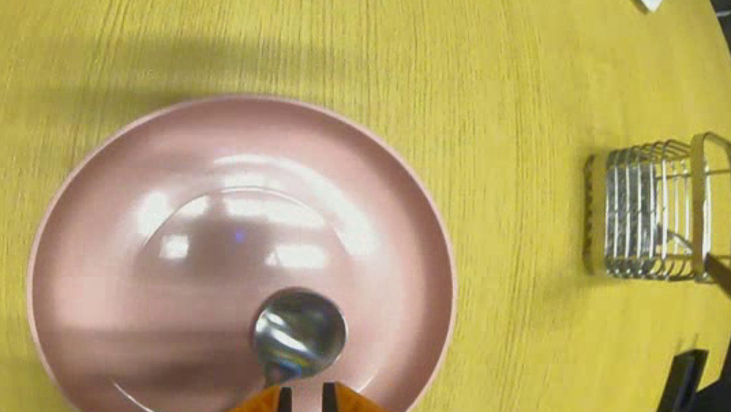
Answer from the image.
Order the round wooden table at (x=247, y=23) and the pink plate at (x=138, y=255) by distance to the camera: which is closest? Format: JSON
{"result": "pink plate"}
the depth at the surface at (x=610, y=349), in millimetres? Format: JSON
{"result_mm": 317}
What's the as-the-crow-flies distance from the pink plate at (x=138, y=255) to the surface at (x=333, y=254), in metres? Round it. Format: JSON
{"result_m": 0.10}
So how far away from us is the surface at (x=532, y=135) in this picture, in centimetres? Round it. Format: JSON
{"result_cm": 29}
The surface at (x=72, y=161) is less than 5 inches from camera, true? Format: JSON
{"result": false}
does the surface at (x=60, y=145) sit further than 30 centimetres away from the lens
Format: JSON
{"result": false}
